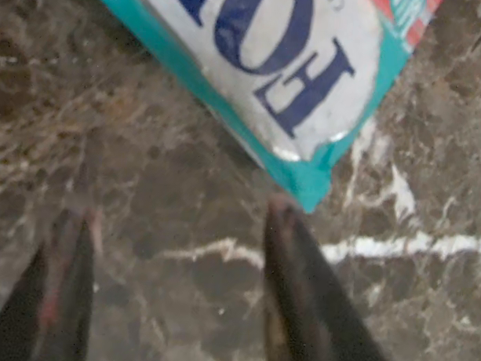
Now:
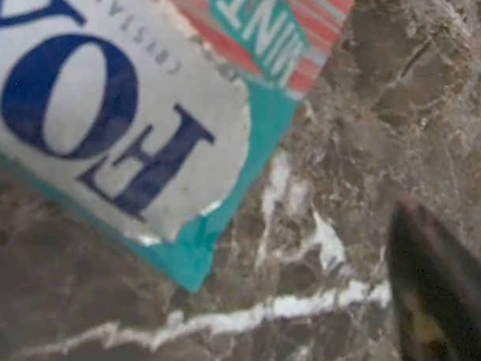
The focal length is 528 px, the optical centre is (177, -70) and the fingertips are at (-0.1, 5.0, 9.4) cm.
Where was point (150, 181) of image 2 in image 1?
[306, 102]
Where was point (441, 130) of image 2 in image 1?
out of view
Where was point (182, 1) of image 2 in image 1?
out of view
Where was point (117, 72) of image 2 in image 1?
[301, 3]
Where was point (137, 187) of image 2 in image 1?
[296, 106]
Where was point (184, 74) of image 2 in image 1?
[344, 12]
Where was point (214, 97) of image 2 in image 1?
[360, 36]
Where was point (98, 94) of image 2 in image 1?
[285, 20]
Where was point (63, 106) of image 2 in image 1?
[260, 27]
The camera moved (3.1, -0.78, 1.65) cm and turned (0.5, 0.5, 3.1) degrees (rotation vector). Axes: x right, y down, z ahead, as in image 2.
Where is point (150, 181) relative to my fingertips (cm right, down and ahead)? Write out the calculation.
Same point in image 1: (306, 102)
Lens distortion: small
Without the rotation = (306, 102) rotated by (-0.5, -0.5, -3.1) degrees = (311, 100)
Shift in x = 311 - 150 = 161 px
Pixels from centre = 311 - 177 = 134 px
Depth = (focal length * move right - pixels from centre * move ahead) / shift = (528 * 3.1 - 134 * 1.65) / 161 = (1636.8 - 221.1) / 161 = 1415.7 / 161 = 8.8 cm
Right of the camera ≈ -0.4 cm
Down from the camera ≈ 3.9 cm
Offset = (right, down, depth) - fingertips = (-0.4, 3.9, 8.8) - (-0.1, 5.0, 9.4) = (-0.3, -1.1, -0.6) cm
Between the fingers? maybe
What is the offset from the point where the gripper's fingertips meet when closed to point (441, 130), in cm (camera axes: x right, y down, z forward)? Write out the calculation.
Same point in image 1: out of view, so can't triangulate
Depth by eye ≈ 17.7 cm
Right of the camera ≈ 8.9 cm
Down from the camera ≈ 6.3 cm
Offset = (right, down, depth) - fingertips = (8.9, 6.3, 17.7) - (-0.1, 5.0, 9.4) = (9.0, 1.3, 8.3) cm
Between the fingers? no
